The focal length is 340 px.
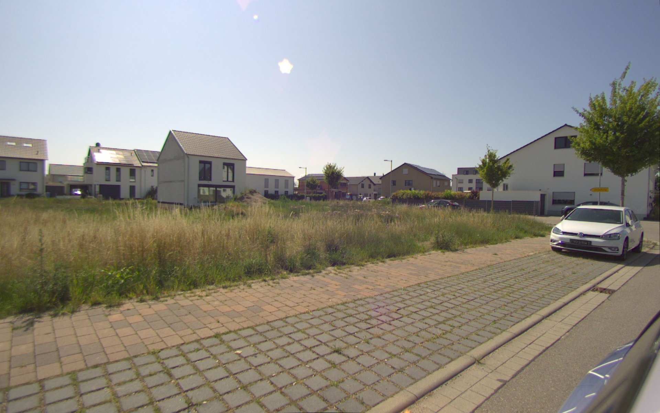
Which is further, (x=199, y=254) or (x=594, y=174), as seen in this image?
(x=594, y=174)

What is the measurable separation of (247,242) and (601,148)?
14.6 metres

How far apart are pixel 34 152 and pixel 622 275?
67610 mm

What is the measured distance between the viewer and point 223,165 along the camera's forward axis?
47.6 m

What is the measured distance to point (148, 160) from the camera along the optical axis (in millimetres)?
60739

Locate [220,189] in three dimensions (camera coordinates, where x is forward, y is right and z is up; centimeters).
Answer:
(5116, -1576, 182)

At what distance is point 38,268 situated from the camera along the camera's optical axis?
185 inches

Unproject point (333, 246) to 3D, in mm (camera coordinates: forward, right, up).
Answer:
(7619, 173, -951)

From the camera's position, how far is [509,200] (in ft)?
115

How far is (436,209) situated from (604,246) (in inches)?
638

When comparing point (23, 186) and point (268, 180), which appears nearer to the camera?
point (23, 186)

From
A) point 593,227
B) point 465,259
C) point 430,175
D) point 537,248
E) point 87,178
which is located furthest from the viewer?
point 430,175

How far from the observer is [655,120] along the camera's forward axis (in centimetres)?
1262

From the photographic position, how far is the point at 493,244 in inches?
433

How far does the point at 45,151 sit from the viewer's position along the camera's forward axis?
5292cm

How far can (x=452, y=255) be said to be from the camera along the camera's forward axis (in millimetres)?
8796

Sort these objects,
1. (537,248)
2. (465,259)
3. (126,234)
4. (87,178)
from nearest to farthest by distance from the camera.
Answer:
(126,234) < (465,259) < (537,248) < (87,178)

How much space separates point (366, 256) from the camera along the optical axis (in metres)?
7.71

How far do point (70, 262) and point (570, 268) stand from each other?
9.58 m

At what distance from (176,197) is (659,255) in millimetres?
44003

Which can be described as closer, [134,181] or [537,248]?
[537,248]

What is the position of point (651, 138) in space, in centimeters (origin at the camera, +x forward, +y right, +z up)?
(1316, 1258, 238)

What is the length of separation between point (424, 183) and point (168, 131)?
177 feet
